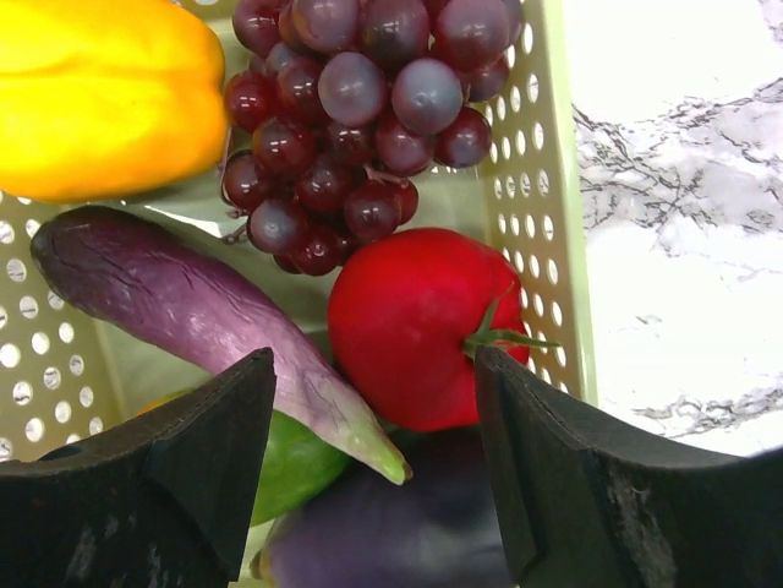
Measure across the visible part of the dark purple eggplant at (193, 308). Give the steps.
Real size ≈ 14.1 cm
Opposite edges: (42, 225), (363, 401)
Apparent size = √((363 − 42)² + (401 − 225)²) = 366 px
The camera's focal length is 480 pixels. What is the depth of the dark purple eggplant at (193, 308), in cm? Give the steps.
Distance = focal length × real size / apparent size = 480 × 14.1 / 366 = 18.5 cm
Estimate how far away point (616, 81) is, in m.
0.219
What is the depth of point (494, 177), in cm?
20.4
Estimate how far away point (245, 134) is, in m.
0.175
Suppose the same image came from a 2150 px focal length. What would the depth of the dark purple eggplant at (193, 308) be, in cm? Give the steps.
Distance = focal length × real size / apparent size = 2150 × 14.1 / 366 = 82.8 cm
